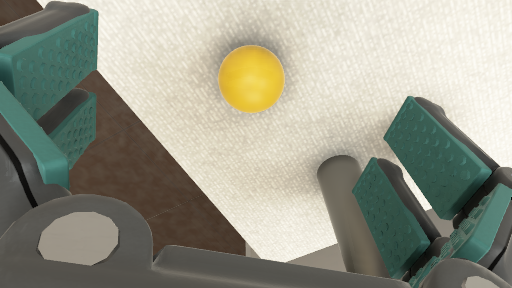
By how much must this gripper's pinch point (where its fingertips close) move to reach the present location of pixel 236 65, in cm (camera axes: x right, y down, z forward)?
(-0.6, -2.6, 2.4)

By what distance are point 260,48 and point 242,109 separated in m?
0.03

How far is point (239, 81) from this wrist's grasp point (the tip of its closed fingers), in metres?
0.03

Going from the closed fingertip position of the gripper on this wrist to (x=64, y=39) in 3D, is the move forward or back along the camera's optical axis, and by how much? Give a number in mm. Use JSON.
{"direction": "back", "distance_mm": 41}

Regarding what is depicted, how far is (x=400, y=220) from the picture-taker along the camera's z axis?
0.12 meters

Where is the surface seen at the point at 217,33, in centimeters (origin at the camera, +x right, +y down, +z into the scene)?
(-2.0, -5.7, 17.0)

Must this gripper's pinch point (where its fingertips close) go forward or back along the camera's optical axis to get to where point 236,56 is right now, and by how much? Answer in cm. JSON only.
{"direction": "forward", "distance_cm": 2.6}

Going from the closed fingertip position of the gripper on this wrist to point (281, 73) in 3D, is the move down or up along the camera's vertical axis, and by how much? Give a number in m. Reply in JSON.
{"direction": "up", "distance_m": 0.023}

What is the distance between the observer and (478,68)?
0.612ft

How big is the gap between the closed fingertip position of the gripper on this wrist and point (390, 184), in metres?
0.06

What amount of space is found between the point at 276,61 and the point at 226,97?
3.0 cm

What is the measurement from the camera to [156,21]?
166 millimetres

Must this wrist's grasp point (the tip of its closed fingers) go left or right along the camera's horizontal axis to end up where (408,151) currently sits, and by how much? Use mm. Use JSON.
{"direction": "right", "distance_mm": 58}

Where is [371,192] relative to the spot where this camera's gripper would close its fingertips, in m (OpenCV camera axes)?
(0.051, 0.031, 0.007)

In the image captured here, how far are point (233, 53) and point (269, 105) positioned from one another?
1.20 inches

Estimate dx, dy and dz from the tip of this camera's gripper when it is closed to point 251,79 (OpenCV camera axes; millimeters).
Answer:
(1, -19, 23)

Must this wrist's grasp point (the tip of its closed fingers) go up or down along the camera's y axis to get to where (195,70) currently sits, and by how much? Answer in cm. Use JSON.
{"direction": "up", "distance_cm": 3.0}

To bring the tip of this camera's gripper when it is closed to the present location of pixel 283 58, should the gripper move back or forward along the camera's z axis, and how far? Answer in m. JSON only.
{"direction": "forward", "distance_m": 0.050}

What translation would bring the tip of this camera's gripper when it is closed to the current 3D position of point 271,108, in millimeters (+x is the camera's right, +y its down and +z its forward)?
(12, -10, 67)

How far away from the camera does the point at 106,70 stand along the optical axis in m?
0.18
